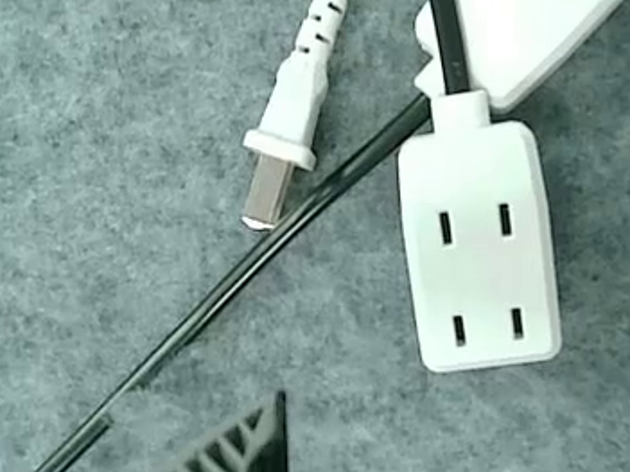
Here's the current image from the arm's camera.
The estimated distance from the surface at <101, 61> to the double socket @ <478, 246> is 10.1 centimeters.
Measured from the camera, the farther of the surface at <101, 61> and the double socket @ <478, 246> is the surface at <101, 61>.
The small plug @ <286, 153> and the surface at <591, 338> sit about 8.0 centimeters from each other.
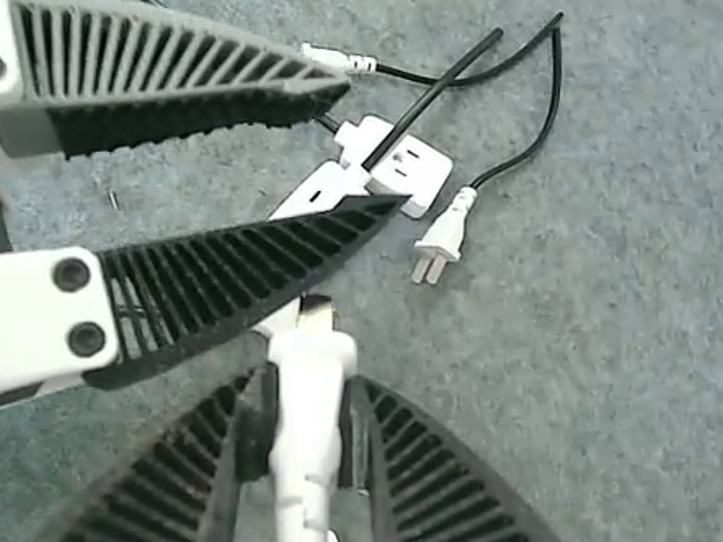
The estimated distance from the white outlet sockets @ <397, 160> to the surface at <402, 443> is 26.7 centimeters.
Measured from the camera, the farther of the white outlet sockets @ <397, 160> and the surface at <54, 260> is the white outlet sockets @ <397, 160>.
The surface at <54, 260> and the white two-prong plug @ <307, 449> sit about 5.6 centimeters from each other.
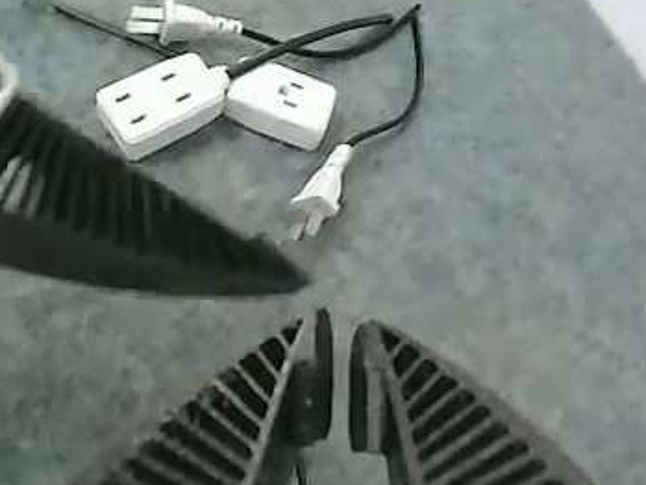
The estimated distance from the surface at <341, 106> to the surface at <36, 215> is 30.2 centimeters.
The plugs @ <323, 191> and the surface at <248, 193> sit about 3.4 centimeters from each other.
